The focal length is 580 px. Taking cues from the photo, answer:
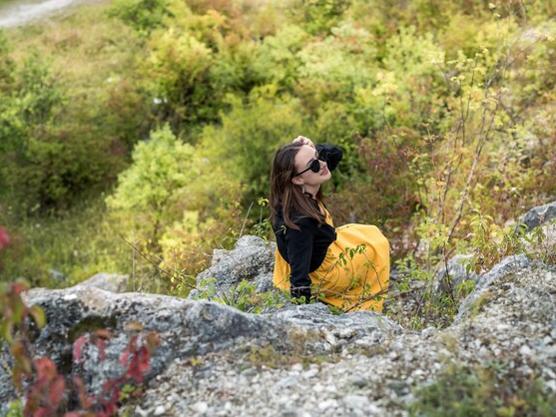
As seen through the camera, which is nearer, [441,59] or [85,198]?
[441,59]

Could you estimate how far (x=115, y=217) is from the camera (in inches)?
439

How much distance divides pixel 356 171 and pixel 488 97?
9.76 ft

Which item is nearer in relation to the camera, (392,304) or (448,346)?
(448,346)

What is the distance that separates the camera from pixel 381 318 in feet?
9.80

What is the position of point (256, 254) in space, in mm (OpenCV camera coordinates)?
(-163, 344, 4270)

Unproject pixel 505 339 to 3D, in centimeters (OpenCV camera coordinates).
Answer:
(95, 55, 241)

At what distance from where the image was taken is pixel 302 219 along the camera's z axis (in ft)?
11.2

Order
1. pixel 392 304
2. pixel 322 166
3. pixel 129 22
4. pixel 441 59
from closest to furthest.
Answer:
1. pixel 322 166
2. pixel 392 304
3. pixel 441 59
4. pixel 129 22

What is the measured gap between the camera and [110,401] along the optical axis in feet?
7.29

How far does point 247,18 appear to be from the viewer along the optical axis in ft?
48.8

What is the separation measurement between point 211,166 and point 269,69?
419cm

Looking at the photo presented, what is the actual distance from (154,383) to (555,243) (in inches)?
98.0

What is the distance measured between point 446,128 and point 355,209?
92.3 inches

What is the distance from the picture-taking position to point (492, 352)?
2.35 m

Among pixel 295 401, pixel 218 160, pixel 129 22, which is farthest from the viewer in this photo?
pixel 129 22

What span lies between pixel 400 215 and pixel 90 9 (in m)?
16.3

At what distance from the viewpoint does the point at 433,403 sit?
2.08 m

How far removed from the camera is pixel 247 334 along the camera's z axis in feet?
8.57

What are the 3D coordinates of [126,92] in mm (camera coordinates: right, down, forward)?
(-3493, -2678, 13276)

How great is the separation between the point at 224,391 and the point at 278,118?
7.16 m

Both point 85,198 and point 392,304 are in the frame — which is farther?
point 85,198

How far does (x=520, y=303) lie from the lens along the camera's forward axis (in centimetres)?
267
